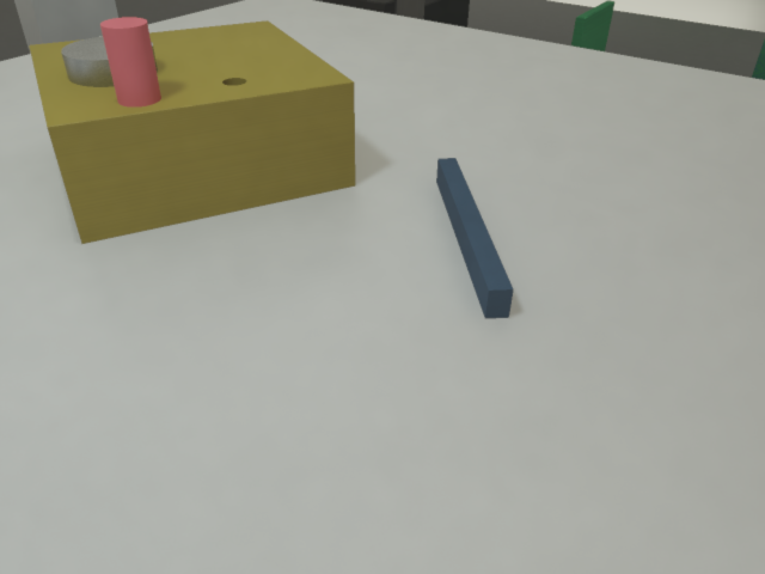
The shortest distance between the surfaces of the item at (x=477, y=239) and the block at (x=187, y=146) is 55 millimeters.
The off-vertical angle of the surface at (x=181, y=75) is 90°.
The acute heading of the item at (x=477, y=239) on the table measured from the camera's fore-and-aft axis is 6°.
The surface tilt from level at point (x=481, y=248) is 1°.
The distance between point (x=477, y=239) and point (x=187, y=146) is 170 millimeters.
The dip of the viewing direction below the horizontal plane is 36°.
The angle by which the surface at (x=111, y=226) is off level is 90°.
